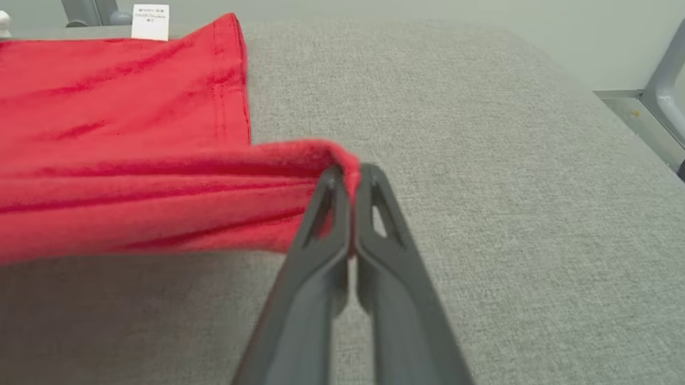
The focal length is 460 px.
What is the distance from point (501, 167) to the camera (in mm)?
272

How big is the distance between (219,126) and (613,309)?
0.219 meters

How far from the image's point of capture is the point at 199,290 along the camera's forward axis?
20.2 cm

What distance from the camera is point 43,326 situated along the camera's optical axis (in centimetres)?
18.5

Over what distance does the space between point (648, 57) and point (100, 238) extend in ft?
3.377

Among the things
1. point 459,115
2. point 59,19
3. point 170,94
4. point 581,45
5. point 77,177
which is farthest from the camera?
point 581,45

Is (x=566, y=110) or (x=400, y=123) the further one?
(x=566, y=110)

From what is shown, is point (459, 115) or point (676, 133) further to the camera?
point (676, 133)

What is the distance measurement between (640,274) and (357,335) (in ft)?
0.469

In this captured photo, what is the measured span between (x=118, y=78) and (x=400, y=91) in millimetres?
190

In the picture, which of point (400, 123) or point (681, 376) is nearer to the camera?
point (681, 376)

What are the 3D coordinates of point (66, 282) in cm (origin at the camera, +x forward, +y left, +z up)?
(19.8, 11.7, -3.8)

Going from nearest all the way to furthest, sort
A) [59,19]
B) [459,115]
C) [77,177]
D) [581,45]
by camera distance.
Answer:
[77,177] < [459,115] < [59,19] < [581,45]

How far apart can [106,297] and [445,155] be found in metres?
0.189

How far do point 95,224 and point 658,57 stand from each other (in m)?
1.046

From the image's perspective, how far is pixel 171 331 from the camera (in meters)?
0.189

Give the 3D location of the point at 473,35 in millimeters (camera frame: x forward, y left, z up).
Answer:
(409, -119, 142)

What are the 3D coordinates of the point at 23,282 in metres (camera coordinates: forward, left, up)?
(0.197, 0.135, -0.038)

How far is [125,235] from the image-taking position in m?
0.111

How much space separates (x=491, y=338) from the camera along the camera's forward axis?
0.199 metres

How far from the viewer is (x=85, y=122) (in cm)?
25.0

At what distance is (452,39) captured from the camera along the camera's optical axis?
39.5cm

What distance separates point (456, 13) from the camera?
0.740 m
